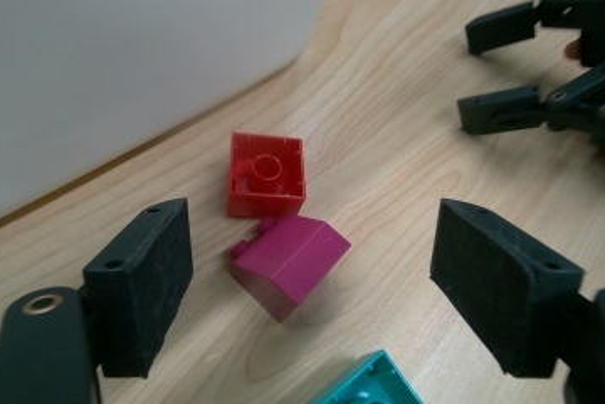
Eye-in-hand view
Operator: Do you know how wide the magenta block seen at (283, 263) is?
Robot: 0.040m
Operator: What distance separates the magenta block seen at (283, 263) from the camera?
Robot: 0.126m
